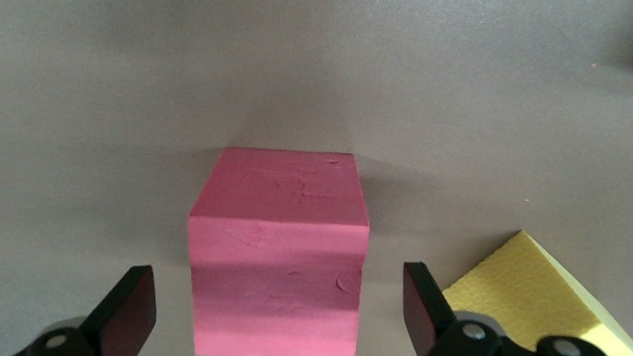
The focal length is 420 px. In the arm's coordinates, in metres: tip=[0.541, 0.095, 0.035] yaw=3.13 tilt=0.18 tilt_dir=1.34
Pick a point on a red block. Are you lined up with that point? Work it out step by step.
Red block: at (281, 267)
Spot straight below the gripper: (279, 271)
Error right in the image ≈ 0.003 m
Error up in the image ≈ 0.014 m
Image right, in the arm's axes = (cos(yaw), sin(yaw)) = (cos(3.13), sin(3.13)) = (-1.000, 0.012)
Image up, in the arm's axes = (-sin(yaw), cos(yaw)) = (-0.012, -1.000)
Move = error right × image right + error up × image up = 0.003 × (-1.000, 0.012) + 0.014 × (-0.012, -1.000) = (-0.003, -0.014) m
New position = tip + move = (0.541, 0.095) + (-0.003, -0.014) = (0.538, 0.081) m
Length of the move = √((-0.003)² + (-0.014)²) = 0.014 m
Lined up (within 0.02 m)? 0.014 < 0.02, so yes
